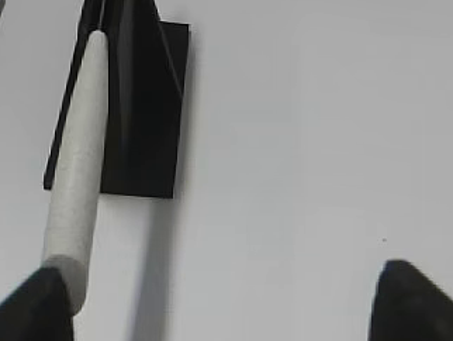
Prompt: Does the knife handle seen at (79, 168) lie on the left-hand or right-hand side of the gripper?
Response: left

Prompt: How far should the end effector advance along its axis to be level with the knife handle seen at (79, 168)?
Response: 15.1 centimetres

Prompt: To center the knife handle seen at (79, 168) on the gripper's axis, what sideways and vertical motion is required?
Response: 5.5 centimetres to the left, 3.7 centimetres down

